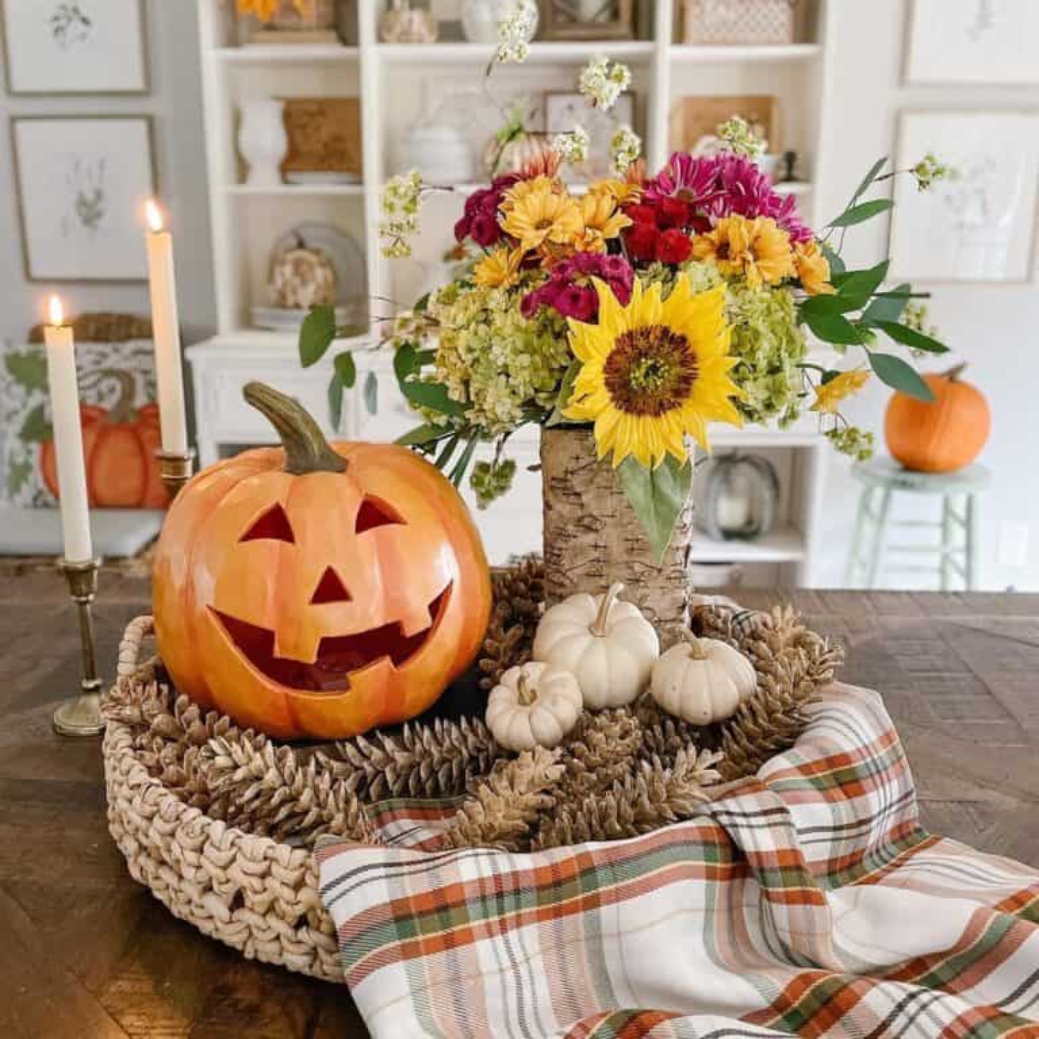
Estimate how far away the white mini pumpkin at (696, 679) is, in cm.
77.3
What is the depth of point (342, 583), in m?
0.809
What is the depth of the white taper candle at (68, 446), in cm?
90.0
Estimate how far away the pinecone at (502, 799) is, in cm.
66.7
